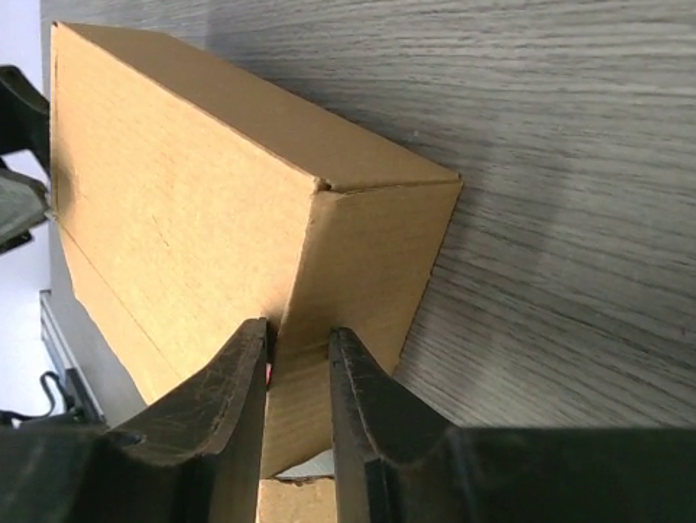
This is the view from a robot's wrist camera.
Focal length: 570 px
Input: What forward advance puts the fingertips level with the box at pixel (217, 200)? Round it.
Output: 0.03 meters
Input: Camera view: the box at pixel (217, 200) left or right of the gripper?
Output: left
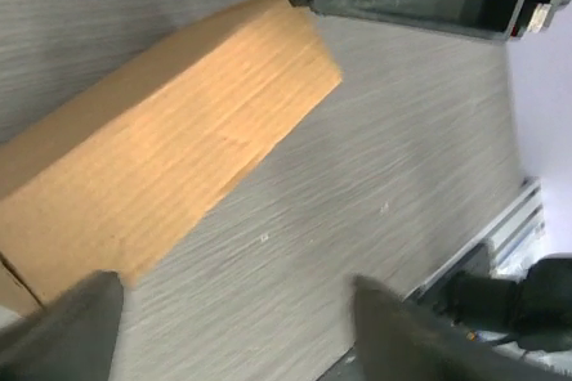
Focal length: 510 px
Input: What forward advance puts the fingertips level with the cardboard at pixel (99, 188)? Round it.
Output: 0.04 meters
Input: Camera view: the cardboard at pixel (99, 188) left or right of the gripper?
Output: left
